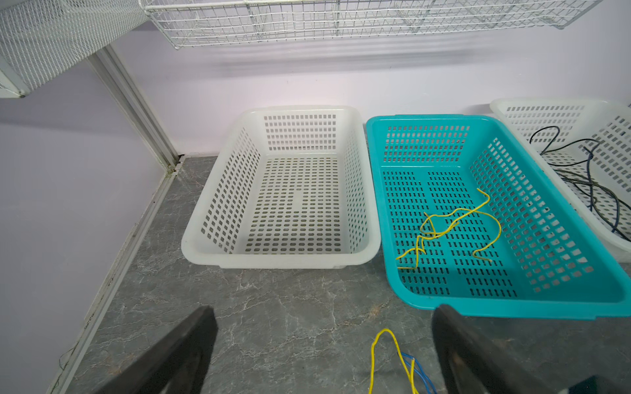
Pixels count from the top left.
Carrying the teal basket @ (550, 274) to the white basket @ (286, 201) means a horizontal move to the left in the frame.
Distance to the camera of the white basket @ (286, 201), compared with the teal basket @ (550, 274): farther.
In this shot, the vertical image direction of the teal basket @ (550, 274) with respect to the white basket @ (286, 201) is down.
